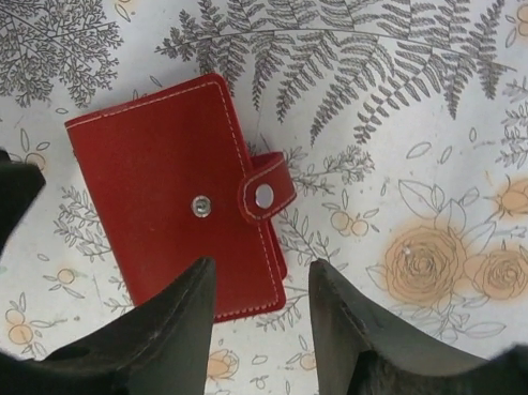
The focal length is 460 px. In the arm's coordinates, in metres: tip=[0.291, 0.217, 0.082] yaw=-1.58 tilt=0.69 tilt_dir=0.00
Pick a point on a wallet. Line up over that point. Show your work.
Wallet: at (187, 197)
Where the gripper would land: (264, 234)
Offset right in the image ≈ -0.034 m
Offset up in the image ≈ 0.016 m
Image right, in the arm's axes = (cos(yaw), sin(yaw)) = (cos(-1.58), sin(-1.58)) = (-0.009, -1.000)
Image up, in the arm's axes = (-sin(yaw), cos(yaw)) = (1.000, -0.009)
Move = offset right × image right + offset up × image up = -0.034 × (-0.009, -1.000) + 0.016 × (1.000, -0.009) = (0.016, 0.034) m
New position = tip + move = (0.291, 0.217) + (0.016, 0.034) = (0.307, 0.251) m
Distance to move = √(0.016² + 0.034²) = 0.038 m
Lined up before the move (within 0.02 m)? 0.038 ≥ 0.02, so no
